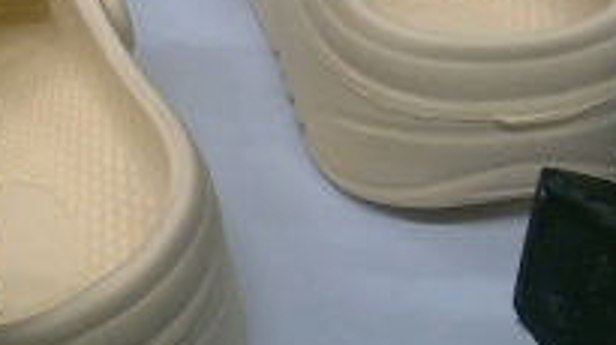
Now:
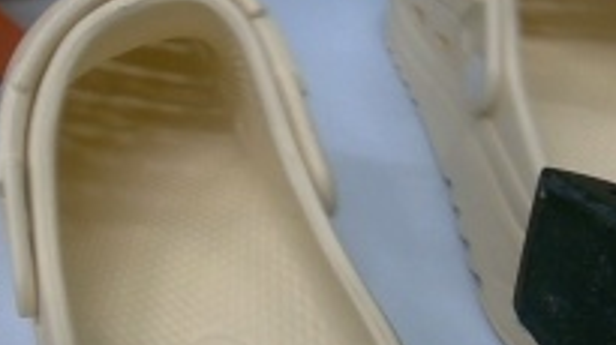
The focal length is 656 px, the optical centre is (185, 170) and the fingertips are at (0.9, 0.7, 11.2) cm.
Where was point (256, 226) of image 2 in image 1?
[61, 82]
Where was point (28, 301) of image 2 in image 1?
out of view
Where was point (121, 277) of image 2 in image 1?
out of view
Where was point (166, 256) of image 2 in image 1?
out of view
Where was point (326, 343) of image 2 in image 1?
[122, 165]
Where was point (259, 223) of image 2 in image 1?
[64, 79]
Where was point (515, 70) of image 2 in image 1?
out of view
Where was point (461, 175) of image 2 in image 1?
[282, 34]
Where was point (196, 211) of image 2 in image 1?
[4, 84]
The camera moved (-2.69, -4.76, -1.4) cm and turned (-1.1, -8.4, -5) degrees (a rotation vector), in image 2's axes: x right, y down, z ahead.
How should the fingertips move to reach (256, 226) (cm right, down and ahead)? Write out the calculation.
Same point in image 1: (61, 82)
Lens distortion: small
With the camera's turn undone = (61, 82) rotated by (1.1, 8.4, 5) degrees = (167, 64)
Disparity in y = 64 − 226 = -162 px
Pixels from centre = 64 − 170 = -106 px
Depth = (focal length × move down − pixels from centre × move ahead) / disparity = (656 × (-4.76) − (-106) × (-1.4)) / (-162) = (-3122.56 − 148.4) / (-162) = -3270.96 / (-162) = 20.2 cm
Right of the camera = (x − centre x) × depth / focal length = (256 − 185) × 20.2 / 656 = 2.2 cm
Down from the camera = (y − centre y) × depth / focal length = (226 − 170) × 20.2 / 656 = 1.7 cm
From the fingertips = (right, down, depth) − fingertips = (2.2, 1.7, 20.2) − (0.9, 0.7, 11.2) = (1.3, 1.0, 9.0) cm
Is that point where the fingertips would close? no
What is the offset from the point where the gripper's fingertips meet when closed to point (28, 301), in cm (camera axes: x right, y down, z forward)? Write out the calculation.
Same point in image 1: out of view, so can't triangulate
Estimated depth ≈ 16.5 cm
Right of the camera = (x − centre x) × depth / focal length = (28 − 185) × 16.5 / 656 = -3.9 cm
Down from the camera = (y − centre y) × depth / focal length = (301 − 170) × 16.5 / 656 = 3.3 cm
From the fingertips = (right, down, depth) − fingertips = (-3.9, 3.3, 16.5) − (0.9, 0.7, 11.2) = (-4.8, 2.6, 5.3) cm
Is that point where the fingertips would close? no
